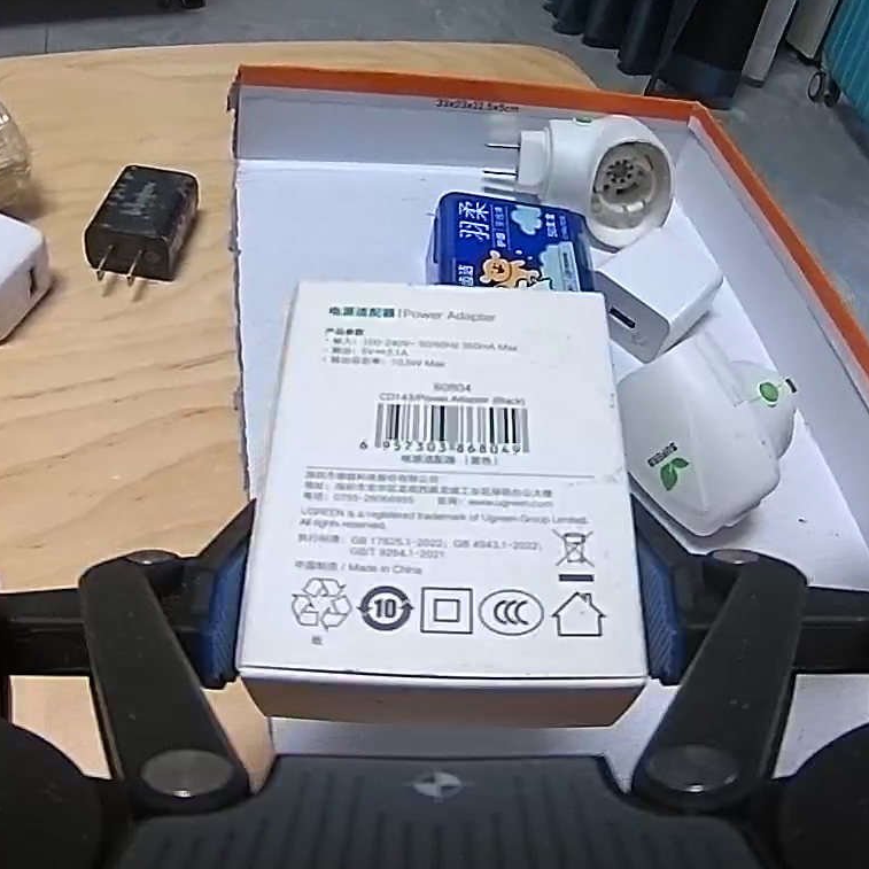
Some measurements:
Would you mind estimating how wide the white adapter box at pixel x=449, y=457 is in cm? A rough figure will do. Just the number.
6
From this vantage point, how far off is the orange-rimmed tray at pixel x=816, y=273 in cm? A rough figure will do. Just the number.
34
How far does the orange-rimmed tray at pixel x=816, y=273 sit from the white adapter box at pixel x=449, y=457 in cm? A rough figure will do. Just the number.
26
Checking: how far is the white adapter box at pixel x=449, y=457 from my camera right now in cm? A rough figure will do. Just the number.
13
